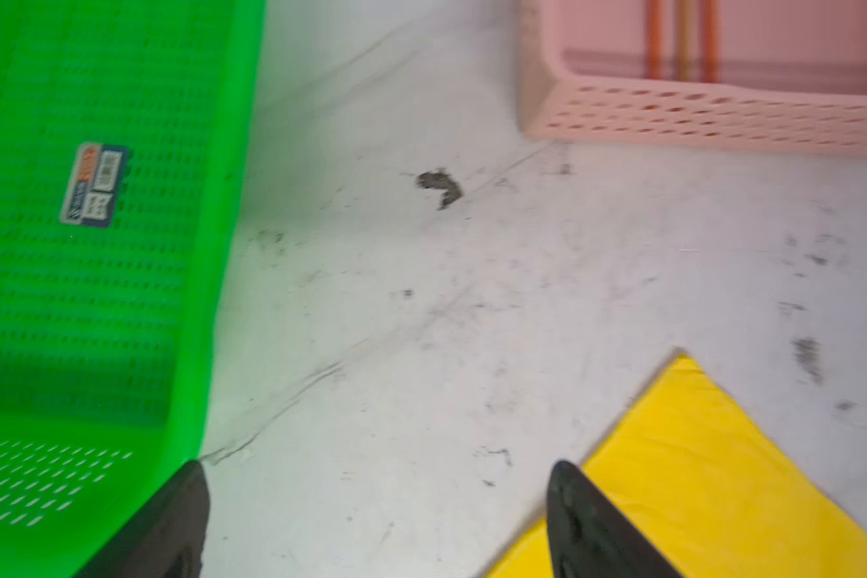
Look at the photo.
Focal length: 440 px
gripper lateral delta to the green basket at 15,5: 27.1 cm to the left
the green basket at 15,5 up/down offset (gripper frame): 8.5 cm up
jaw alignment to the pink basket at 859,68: 35.3 cm to the right, then 4.7 cm up
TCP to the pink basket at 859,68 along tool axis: 27.2 cm
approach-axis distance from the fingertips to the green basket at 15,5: 31.3 cm
